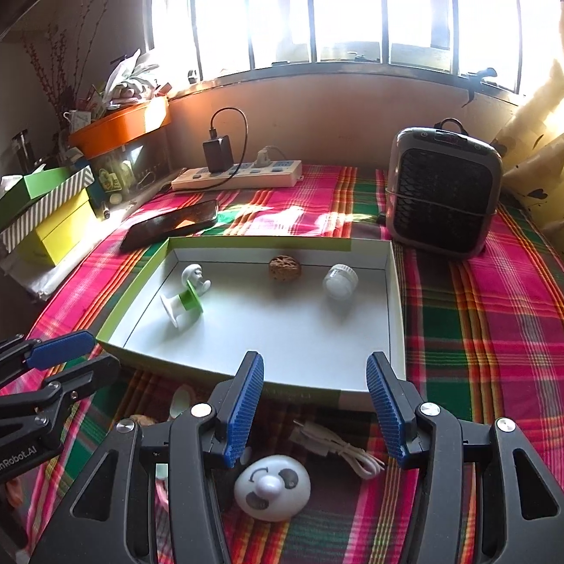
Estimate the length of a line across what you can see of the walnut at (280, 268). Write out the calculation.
True size ≈ 2.9 cm
Edge pixels: (269, 268), (301, 268)
Size in the image = 301 - 269 = 32 px
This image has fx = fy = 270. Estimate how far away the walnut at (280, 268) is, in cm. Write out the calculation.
Distance from the camera = focal length * true size / size in the image = 270 * 2.9 / 32 = 24.5 cm
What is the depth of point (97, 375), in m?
0.11
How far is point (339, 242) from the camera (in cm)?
24.2
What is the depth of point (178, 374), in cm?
16.5
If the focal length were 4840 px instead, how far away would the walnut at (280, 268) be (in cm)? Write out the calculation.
Distance from the camera = focal length * true size / size in the image = 4840 * 2.9 / 32 = 438.6 cm
